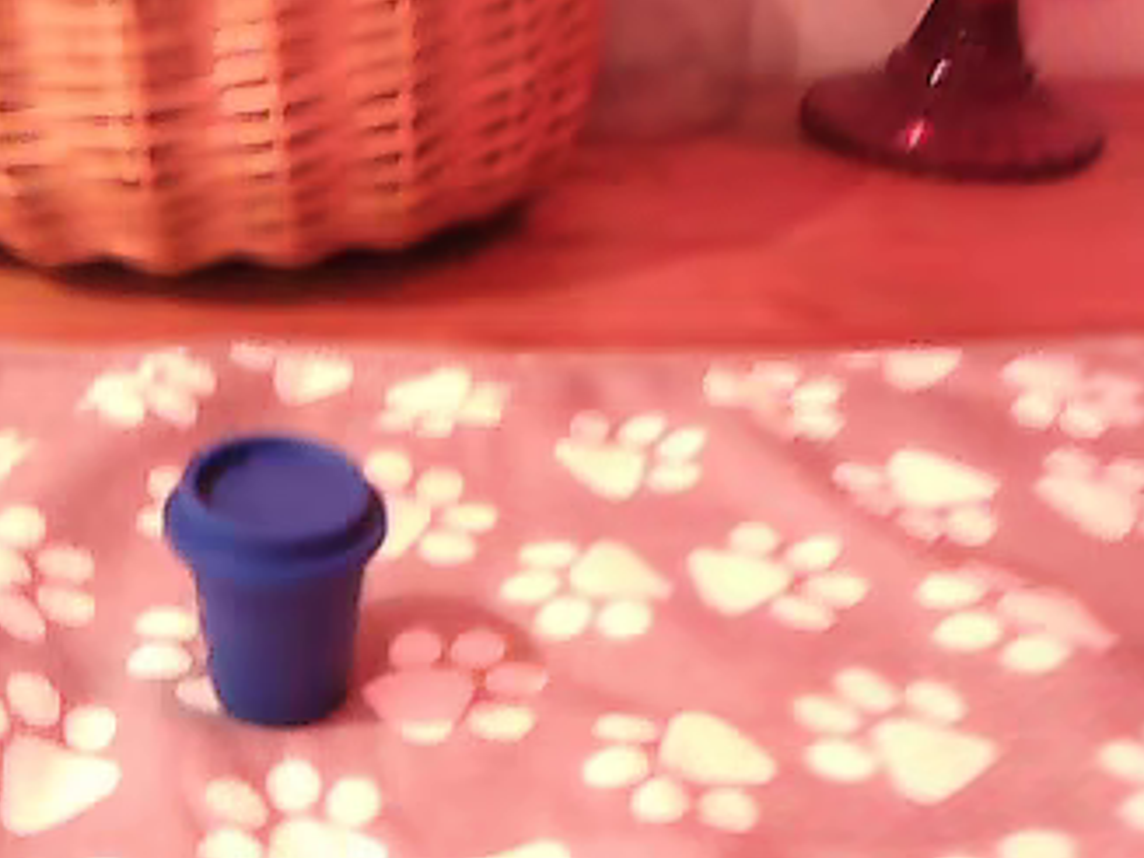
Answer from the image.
(1) What gripper opening do I need for the object seen at <274, 572>? Use centimetres.
Solution: Somewhere near 3.0 cm.
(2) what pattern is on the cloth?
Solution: it's covered in pale paw prints.
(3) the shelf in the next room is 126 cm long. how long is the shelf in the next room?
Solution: it's 126 cm long.
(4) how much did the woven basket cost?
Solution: there's no way to tell its price from the photo.
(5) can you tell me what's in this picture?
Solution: a small blue object shaped like a lidded cup stands on a printed pink cloth, with a woven basket and the dark base of a glassy object on a reddish surface behind it.
